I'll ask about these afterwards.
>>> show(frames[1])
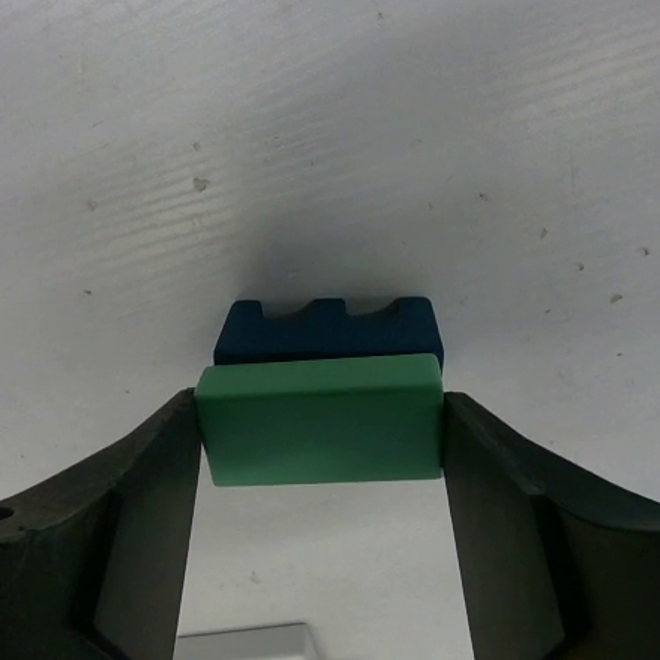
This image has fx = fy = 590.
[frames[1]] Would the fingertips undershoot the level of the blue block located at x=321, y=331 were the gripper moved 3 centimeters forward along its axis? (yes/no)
no
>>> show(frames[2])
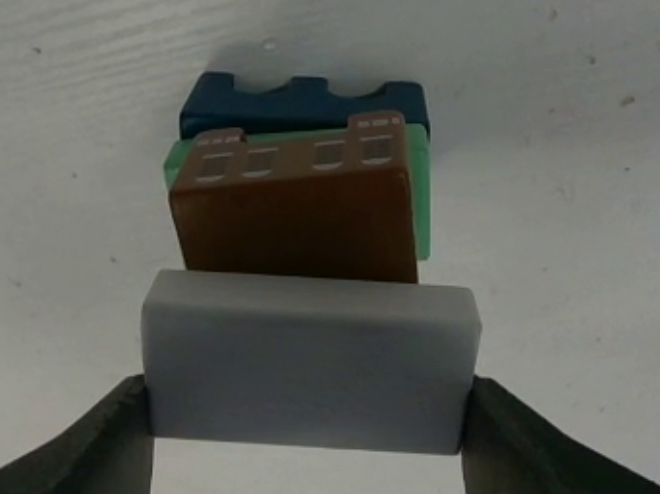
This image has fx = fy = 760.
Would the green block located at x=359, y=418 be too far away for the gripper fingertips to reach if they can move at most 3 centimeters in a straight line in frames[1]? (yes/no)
no
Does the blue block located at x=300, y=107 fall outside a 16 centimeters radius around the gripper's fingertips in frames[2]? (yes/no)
no
